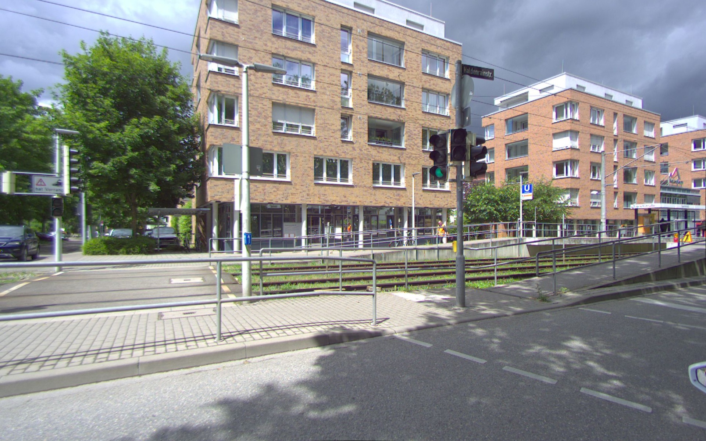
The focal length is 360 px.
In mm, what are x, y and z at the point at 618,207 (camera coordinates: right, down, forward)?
(29200, -1630, 40263)

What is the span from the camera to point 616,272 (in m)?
9.38

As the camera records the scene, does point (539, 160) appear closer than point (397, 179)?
No

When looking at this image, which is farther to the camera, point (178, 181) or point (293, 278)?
point (178, 181)

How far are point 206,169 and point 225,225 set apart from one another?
10.9ft

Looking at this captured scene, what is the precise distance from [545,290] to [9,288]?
11288 mm

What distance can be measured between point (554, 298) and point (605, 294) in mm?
1662

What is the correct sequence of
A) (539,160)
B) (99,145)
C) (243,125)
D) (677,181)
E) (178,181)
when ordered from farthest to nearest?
(677,181)
(539,160)
(178,181)
(99,145)
(243,125)

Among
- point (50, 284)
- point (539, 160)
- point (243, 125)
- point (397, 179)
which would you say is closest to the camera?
point (243, 125)

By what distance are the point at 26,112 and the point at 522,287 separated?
36.5m

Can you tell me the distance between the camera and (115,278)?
28.6ft

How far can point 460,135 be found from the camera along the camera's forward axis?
20.3 feet

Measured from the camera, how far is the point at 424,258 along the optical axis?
15657mm

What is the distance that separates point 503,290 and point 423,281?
229cm

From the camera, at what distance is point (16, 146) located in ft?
84.6

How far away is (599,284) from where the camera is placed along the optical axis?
8.28 m

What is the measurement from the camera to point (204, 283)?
8441 millimetres

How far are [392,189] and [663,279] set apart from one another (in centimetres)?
1730

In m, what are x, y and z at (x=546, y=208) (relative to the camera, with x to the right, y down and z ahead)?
(16.29, -1.15, 30.80)

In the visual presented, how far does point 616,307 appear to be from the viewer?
6691mm

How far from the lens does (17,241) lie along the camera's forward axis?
15.2 meters

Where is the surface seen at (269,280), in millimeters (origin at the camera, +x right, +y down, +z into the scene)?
(-2193, 1404, 9222)

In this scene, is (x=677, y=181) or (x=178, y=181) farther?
(x=677, y=181)
